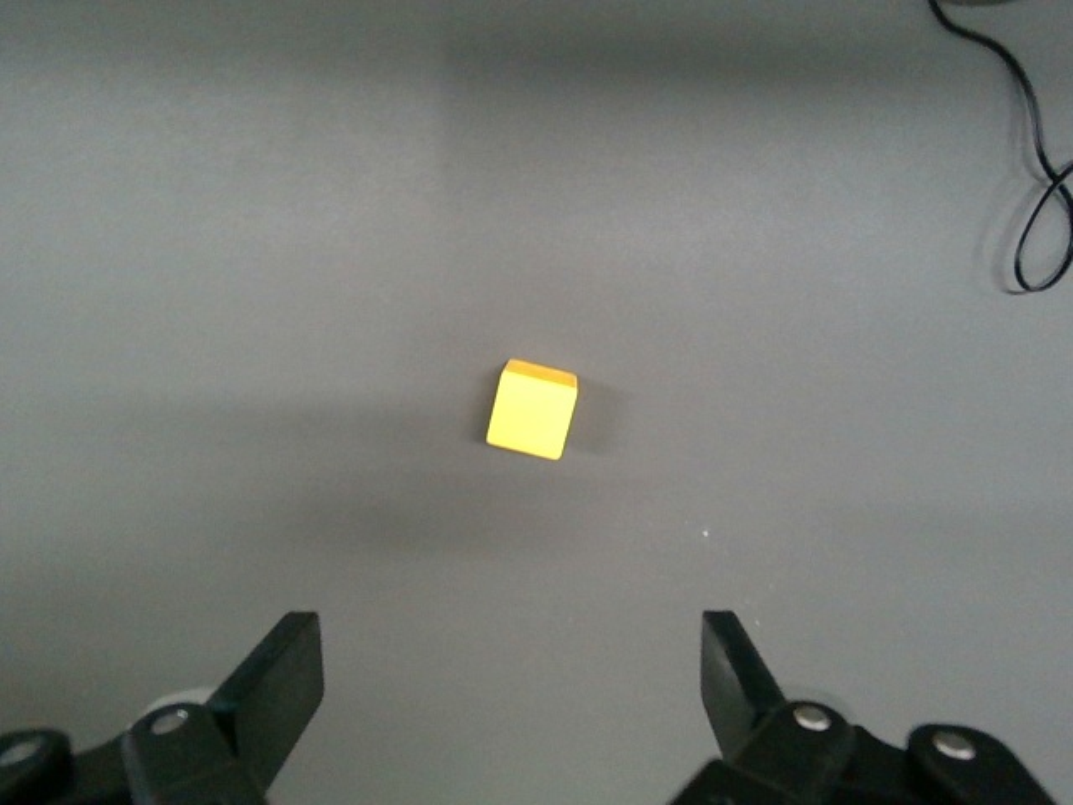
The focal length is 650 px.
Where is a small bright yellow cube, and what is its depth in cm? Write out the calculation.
Pixel: (539, 394)
Edges: (495, 399), (571, 419)
Size in pixels = sqrt((571 - 495)^2 + (419 - 399)^2) = 79 px
Real size ≈ 5.0 cm
Depth = focal length * real size / size in pixels = 650 * 5.0 / 79 = 41.1 cm
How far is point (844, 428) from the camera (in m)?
0.46
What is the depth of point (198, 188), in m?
0.44
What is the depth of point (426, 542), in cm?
48.7
